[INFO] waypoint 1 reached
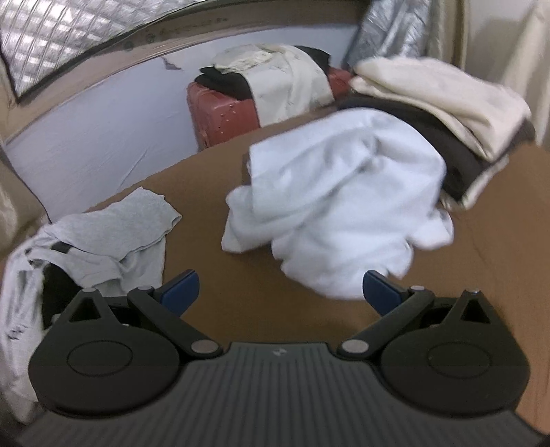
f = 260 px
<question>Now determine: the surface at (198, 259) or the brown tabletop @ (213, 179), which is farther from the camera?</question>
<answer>the brown tabletop @ (213, 179)</answer>
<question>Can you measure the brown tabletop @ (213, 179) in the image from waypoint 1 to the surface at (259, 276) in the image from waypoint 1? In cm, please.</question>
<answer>about 21.5 cm</answer>
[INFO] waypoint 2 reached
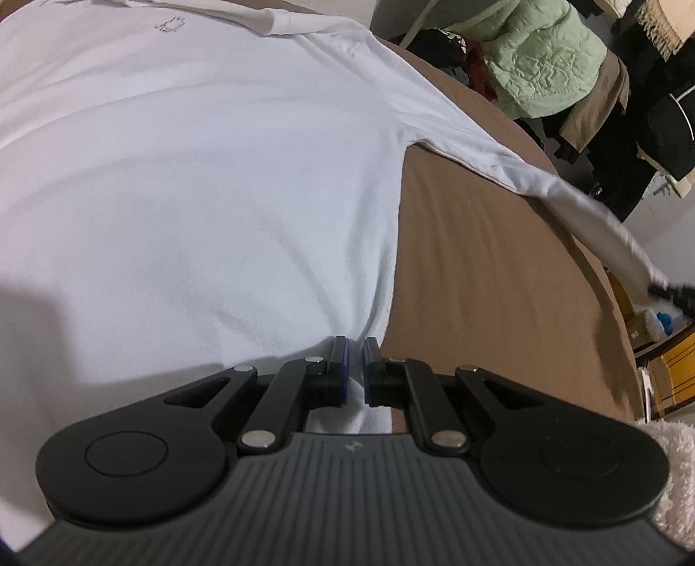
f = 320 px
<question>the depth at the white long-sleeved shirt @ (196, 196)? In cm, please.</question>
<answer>about 14.1 cm</answer>
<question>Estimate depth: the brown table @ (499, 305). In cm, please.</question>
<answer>about 21.9 cm</answer>
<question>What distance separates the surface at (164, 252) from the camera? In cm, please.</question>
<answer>about 12.2 cm</answer>
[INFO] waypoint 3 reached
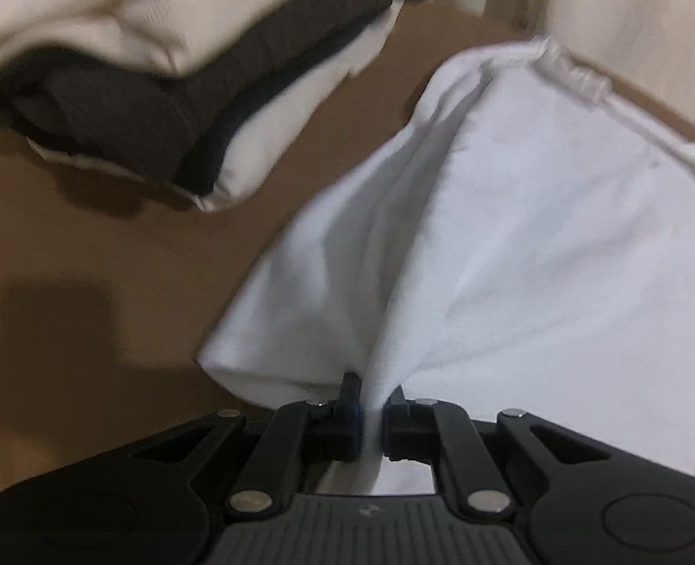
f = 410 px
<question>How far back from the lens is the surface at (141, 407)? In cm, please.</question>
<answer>about 20.0 cm</answer>
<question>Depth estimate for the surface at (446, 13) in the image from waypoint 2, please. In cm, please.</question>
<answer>about 59.8 cm</answer>
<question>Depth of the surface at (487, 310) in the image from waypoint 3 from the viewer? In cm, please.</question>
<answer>about 23.4 cm</answer>
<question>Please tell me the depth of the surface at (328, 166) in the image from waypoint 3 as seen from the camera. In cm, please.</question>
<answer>about 30.7 cm</answer>
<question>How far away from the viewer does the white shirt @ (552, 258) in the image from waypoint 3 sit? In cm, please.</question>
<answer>about 26.0 cm</answer>
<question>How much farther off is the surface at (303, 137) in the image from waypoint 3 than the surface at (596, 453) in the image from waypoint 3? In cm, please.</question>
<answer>about 25.5 cm</answer>
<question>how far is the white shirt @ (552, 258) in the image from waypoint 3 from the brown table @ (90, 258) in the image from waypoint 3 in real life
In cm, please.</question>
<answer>about 32.7 cm</answer>
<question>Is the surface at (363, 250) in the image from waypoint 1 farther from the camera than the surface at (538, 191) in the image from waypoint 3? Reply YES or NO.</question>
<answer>NO</answer>
